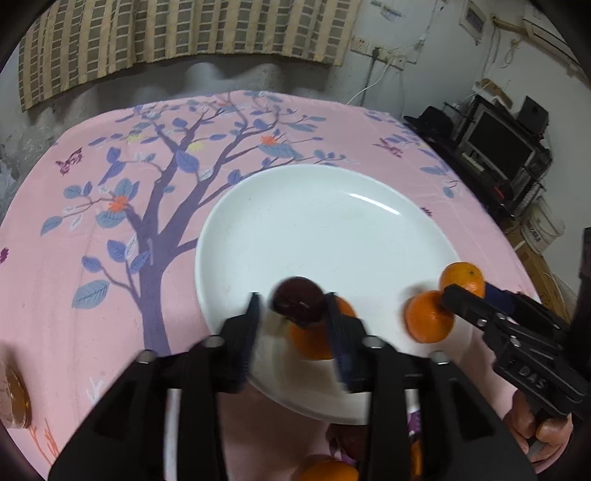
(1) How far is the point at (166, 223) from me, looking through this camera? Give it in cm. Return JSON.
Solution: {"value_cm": 20}
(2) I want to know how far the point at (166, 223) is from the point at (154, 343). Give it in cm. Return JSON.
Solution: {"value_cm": 11}
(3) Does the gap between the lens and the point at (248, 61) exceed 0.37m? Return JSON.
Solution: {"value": true}
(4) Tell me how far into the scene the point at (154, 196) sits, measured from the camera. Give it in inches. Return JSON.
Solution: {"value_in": 8}
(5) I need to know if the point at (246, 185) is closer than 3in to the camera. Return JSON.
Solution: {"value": false}
